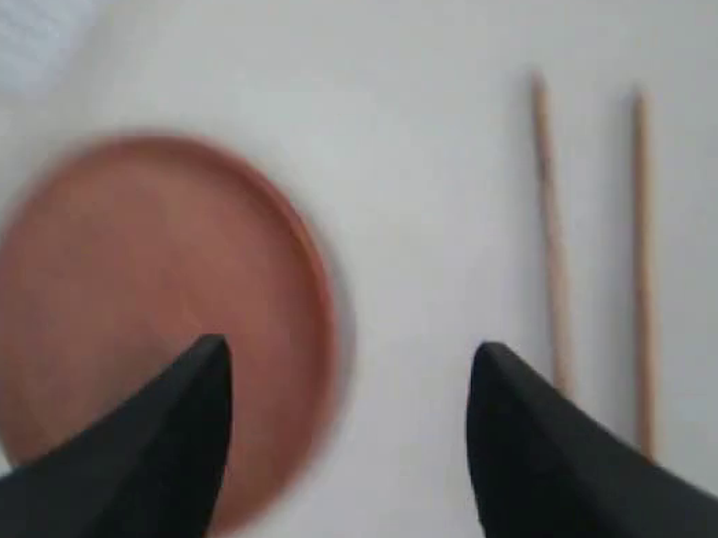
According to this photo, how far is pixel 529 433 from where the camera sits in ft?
0.303

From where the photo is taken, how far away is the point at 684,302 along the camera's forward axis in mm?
246

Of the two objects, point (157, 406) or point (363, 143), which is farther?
point (363, 143)

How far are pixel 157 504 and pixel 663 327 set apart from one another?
0.211m

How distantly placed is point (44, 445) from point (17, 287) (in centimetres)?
6.4

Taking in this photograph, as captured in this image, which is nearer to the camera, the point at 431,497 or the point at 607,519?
the point at 607,519

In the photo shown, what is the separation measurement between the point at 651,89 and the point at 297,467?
0.190m

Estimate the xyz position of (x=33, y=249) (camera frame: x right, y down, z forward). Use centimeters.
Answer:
(-13.3, -0.8, 27.3)

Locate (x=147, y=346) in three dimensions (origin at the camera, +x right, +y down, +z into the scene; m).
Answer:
(-0.084, 0.031, 0.268)

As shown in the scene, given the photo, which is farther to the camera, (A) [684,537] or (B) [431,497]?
(B) [431,497]

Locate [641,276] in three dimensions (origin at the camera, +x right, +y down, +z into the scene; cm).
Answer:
(10.0, 0.2, 24.7)

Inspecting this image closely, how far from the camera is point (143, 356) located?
0.268 meters

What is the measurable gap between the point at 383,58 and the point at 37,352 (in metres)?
0.181

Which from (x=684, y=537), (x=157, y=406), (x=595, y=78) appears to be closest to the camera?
(x=684, y=537)

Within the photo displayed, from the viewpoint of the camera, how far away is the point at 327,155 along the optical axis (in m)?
0.261

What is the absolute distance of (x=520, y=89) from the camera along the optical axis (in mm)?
250

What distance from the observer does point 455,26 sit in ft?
0.826

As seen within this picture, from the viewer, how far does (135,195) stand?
0.269 m

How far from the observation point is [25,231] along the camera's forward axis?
0.893ft

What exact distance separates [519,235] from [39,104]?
0.202 m

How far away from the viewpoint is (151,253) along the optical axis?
26.8 cm

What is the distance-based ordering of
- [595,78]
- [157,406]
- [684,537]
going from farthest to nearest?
[595,78] > [157,406] > [684,537]

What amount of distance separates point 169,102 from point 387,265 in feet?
0.361
